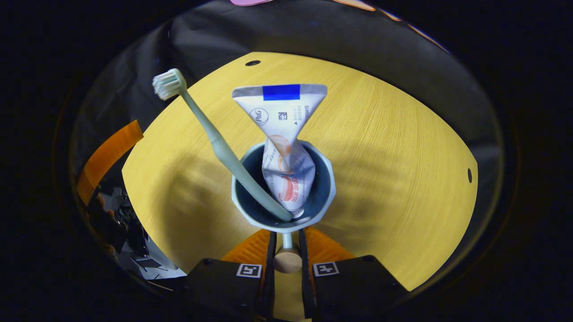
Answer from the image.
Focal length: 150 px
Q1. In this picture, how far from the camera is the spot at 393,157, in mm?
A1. 224 millimetres

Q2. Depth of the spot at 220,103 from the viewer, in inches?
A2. 11.7 inches

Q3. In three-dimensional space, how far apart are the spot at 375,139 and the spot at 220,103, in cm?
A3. 36.1 centimetres

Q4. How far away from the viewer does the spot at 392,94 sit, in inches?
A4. 11.1 inches

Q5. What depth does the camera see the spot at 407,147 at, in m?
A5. 0.228 metres

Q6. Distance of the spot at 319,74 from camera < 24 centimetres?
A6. nope

